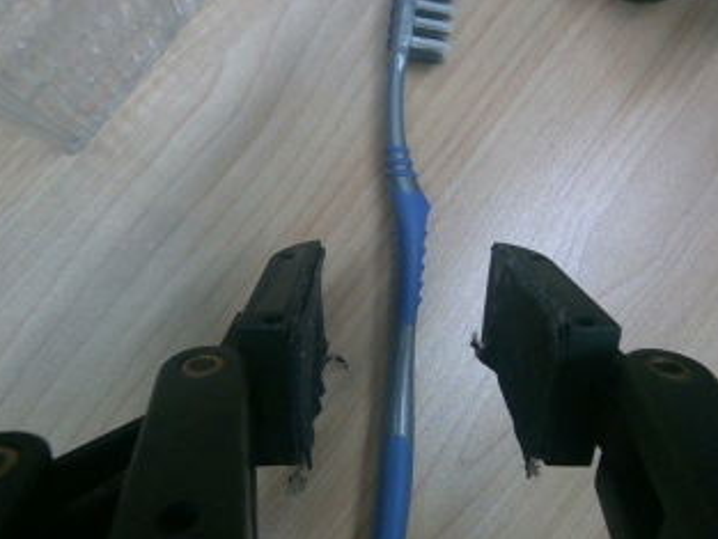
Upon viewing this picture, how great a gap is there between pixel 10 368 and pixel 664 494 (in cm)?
15.5

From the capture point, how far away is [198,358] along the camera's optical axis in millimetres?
75

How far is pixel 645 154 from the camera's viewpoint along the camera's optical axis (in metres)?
0.158

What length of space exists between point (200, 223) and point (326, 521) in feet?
0.307

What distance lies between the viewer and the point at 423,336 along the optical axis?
0.148 metres

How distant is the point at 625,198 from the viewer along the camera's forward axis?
0.513 feet

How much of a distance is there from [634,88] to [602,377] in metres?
0.124

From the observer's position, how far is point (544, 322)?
80 millimetres

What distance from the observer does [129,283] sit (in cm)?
14.2

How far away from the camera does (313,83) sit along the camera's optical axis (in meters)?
0.150

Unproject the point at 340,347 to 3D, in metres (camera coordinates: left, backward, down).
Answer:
(0.005, -0.146, 0.023)

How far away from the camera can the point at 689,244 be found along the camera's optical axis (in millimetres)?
157

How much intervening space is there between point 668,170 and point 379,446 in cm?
12.5

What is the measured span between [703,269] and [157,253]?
0.168 meters

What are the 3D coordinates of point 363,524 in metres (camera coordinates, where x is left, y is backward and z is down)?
(-0.001, -0.144, 0.074)

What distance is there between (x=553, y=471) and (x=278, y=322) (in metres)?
0.113

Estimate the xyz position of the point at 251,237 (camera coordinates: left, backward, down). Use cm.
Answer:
(3.1, -14.6, -0.9)

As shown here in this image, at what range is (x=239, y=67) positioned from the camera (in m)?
0.148
